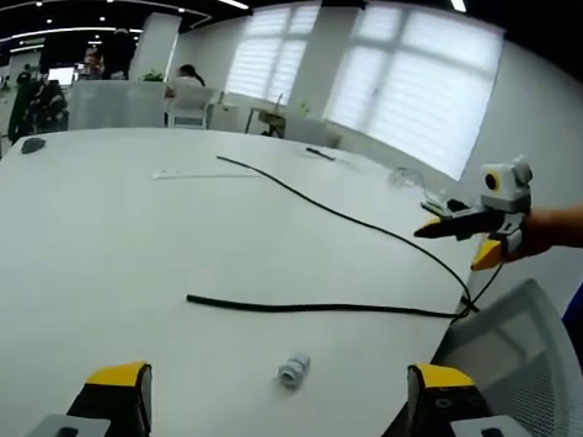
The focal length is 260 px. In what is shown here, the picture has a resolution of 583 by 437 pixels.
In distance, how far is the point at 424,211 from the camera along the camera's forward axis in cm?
111.3

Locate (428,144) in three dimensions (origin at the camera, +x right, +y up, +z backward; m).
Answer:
(1.367, 0.773, -2.285)

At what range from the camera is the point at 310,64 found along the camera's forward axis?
3.17 m

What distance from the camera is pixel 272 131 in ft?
10.81

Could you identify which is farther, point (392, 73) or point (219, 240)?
point (392, 73)

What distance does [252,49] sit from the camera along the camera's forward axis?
155.33 inches

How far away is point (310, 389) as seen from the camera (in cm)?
20.0

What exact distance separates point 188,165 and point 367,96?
2.67 meters

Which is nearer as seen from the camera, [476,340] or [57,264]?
[57,264]

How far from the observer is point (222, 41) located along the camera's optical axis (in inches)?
179.73

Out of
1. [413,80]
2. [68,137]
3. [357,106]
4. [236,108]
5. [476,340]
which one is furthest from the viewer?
[236,108]

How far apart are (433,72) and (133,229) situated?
2907 millimetres

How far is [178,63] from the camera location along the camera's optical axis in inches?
201.94

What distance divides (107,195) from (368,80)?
300.9 centimetres

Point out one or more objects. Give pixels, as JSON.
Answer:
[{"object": "mesh chair", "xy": [508, 347]}, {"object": "small grey-white cable gland", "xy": [293, 371]}, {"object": "thin black cable", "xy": [311, 308]}]

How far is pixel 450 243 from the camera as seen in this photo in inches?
31.47

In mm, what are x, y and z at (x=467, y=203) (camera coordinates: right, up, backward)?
(1639, 189, -2021)

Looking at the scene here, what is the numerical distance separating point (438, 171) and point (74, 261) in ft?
8.77
